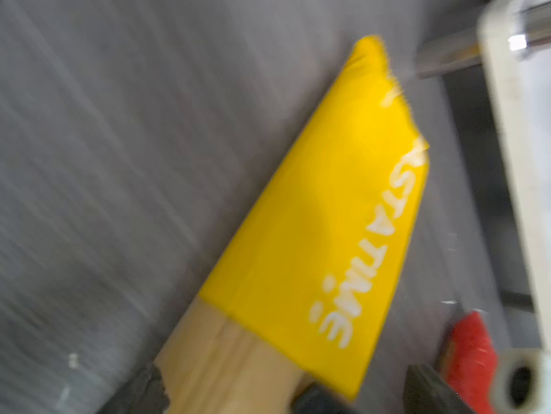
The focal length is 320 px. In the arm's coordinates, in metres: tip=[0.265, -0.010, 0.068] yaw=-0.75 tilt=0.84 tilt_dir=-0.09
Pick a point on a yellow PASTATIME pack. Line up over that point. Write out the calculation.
Yellow PASTATIME pack: pixel (303, 279)
Going straight down, the gripper lands at: (229, 354)
Gap right in the image ~ 0.033 m
Gap up in the image ~ 0.021 m
Image right, in the arm's axes = (cos(yaw), sin(yaw)) = (cos(-0.75), sin(-0.75)) = (0.732, -0.682)
Image up, in the arm's axes = (-sin(yaw), cos(yaw)) = (0.682, 0.732)
Move = gap right * image right + gap up * image up = 0.033 * (0.732, -0.682) + 0.021 * (0.682, 0.732) = (0.038, -0.007) m
Target = tip + move = (0.265, -0.010) + (0.038, -0.007) = (0.303, -0.017) m
Length of the move = sqrt(0.038**2 + (-0.007)**2) = 0.039 m
Already lined up (within 0.02 m)? 0.039 >= 0.02, so no
